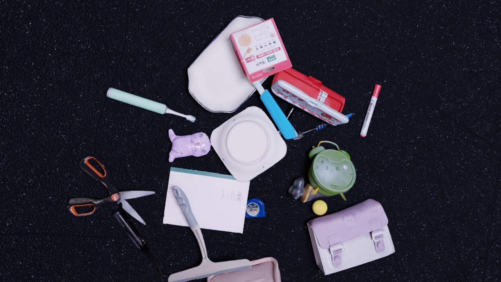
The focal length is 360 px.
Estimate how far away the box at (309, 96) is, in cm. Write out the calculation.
Edge pixels: (273, 79), (348, 119)
Physical size parallel to the image plane ≈ 21.3 cm
Apparent size = sqrt((348 - 273)^2 + (119 - 79)^2) = 85 px
Distance from the camera = focal length * physical size / apparent size = 360 * 21.3 / 85 = 90.2 cm
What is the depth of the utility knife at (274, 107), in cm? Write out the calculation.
Edge pixels: (254, 81), (292, 138)
Physical size parallel to the image plane ≈ 17.4 cm
Apparent size = sqrt((292 - 254)^2 + (138 - 81)^2) = 69 px
Distance from the camera = focal length * physical size / apparent size = 360 * 17.4 / 69 = 90.8 cm
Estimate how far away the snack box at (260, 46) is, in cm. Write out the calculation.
Edge pixels: (250, 26), (270, 75)
Physical size parallel to the image plane ≈ 12.8 cm
Apparent size = sqrt((270 - 250)^2 + (75 - 26)^2) = 53 px
Distance from the camera = focal length * physical size / apparent size = 360 * 12.8 / 53 = 86.9 cm
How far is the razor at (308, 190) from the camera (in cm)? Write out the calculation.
Edge pixels: (297, 177), (326, 196)
Physical size parallel to the image plane ≈ 9.3 cm
Apparent size = sqrt((326 - 297)^2 + (196 - 177)^2) = 35 px
Distance from the camera = focal length * physical size / apparent size = 360 * 9.3 / 35 = 95.7 cm
